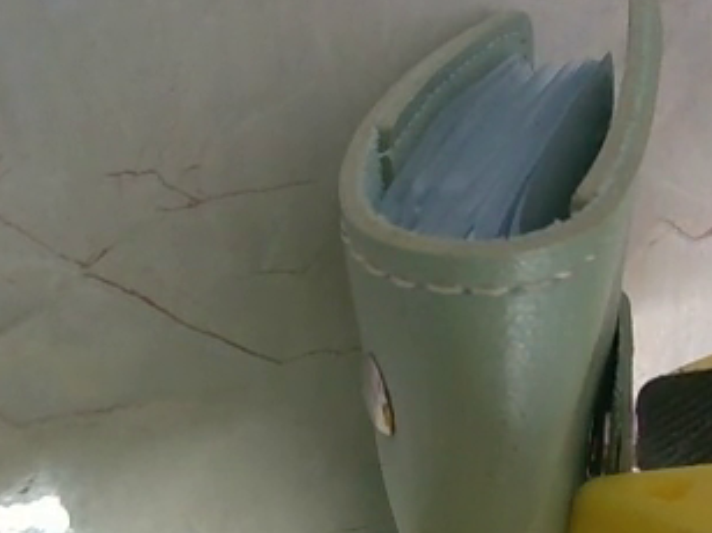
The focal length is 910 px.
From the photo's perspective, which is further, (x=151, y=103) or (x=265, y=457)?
(x=265, y=457)

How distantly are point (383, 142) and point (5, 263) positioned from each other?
0.135 ft

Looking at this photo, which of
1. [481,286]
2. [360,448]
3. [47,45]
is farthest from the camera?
[360,448]

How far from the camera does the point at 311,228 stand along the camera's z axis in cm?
11.7

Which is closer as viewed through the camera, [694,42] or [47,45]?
[47,45]

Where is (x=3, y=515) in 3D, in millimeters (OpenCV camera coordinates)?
(-37, 26, 100)

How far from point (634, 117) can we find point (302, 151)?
41mm

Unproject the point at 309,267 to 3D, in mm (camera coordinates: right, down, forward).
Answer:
(-6, 0, 119)

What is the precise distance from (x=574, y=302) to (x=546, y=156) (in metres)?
0.038

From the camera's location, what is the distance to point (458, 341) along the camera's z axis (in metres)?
0.073

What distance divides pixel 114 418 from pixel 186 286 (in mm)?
17

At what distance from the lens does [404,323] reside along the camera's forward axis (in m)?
0.075

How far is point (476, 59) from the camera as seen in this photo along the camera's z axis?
0.122 metres

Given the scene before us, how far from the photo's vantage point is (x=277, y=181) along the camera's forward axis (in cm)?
11.2

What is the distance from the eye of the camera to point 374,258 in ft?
0.243

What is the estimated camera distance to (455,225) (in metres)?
0.101

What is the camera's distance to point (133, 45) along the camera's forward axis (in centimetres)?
9.6

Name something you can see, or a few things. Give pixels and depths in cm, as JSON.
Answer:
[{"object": "holder", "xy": [495, 309], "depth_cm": 7.2}]
